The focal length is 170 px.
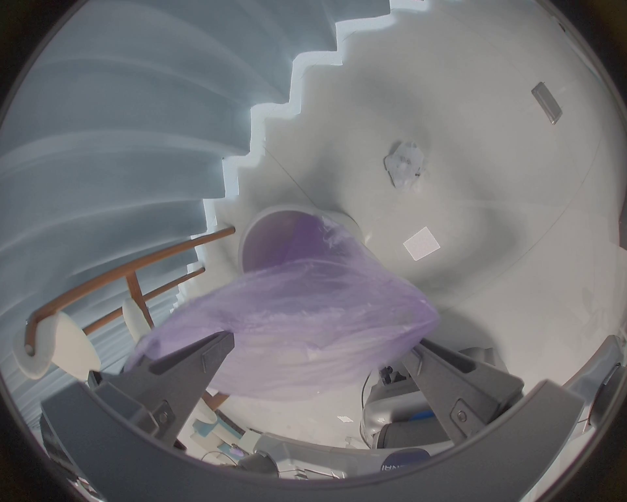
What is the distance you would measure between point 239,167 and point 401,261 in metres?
0.606

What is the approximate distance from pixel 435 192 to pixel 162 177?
27.61 inches

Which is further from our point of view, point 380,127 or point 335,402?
point 335,402

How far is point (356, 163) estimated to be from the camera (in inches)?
15.88

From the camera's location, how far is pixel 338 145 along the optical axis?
406 mm

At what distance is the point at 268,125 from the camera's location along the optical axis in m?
0.459

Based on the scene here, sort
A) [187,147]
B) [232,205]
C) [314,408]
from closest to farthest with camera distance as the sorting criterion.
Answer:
[187,147], [232,205], [314,408]

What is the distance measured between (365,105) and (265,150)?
323 mm

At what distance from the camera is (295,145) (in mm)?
449

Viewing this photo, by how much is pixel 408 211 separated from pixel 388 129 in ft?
0.703

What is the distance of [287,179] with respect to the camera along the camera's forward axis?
19.19 inches

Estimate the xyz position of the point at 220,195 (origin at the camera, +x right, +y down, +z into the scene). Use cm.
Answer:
(-33.0, -19.7, 54.6)

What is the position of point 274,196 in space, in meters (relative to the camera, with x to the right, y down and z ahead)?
(-0.122, -0.172, 0.520)

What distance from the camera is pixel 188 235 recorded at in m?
0.580

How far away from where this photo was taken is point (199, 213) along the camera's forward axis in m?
0.612

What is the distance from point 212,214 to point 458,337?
1.013 meters

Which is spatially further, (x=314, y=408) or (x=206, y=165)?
(x=314, y=408)

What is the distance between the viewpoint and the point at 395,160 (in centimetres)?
33.5

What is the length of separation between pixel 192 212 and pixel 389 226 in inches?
27.71

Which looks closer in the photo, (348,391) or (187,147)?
(187,147)

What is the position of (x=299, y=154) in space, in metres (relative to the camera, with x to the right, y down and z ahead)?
(-0.039, -0.280, 0.452)

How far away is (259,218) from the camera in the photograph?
257mm

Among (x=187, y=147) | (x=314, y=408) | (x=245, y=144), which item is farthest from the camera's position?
(x=314, y=408)
